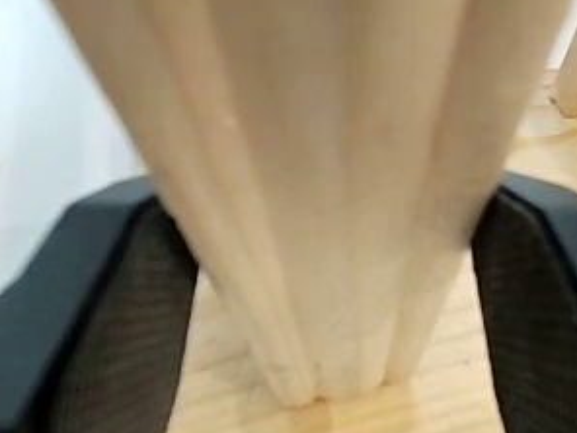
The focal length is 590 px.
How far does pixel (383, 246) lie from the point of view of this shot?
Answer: 3.4 in
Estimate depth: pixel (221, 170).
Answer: 2.6 in
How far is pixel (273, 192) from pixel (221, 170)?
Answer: 0.3 in
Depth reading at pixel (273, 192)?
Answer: 2.8 in
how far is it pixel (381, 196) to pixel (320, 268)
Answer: 0.8 in
